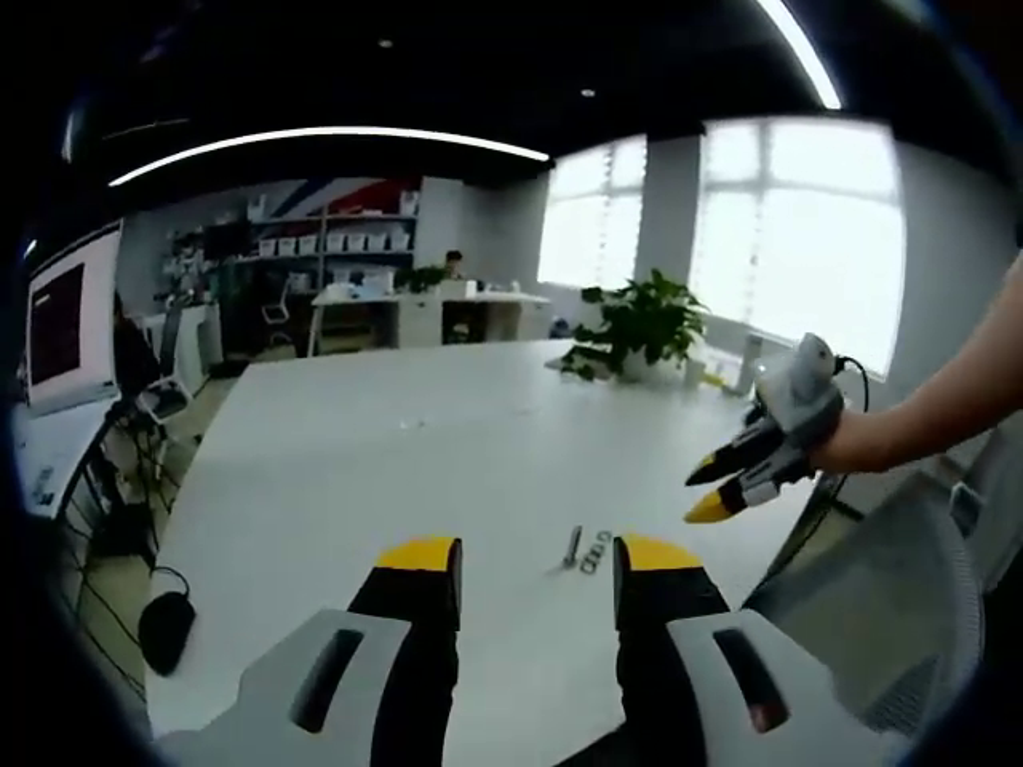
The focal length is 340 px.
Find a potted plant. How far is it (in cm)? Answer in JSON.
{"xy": [651, 323], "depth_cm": 94.8}
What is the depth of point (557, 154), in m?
3.694
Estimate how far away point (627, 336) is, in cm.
95.6
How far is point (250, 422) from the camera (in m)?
0.522
